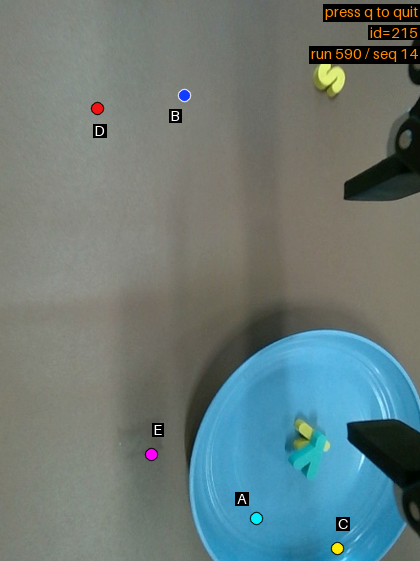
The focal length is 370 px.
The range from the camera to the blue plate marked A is 10.9 inches.
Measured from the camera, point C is 11.4 inches away.
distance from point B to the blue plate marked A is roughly 12.5 inches
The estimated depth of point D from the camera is 9.8 inches.
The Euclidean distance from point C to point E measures 6.7 inches.
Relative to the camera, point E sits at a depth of 10.3 inches.
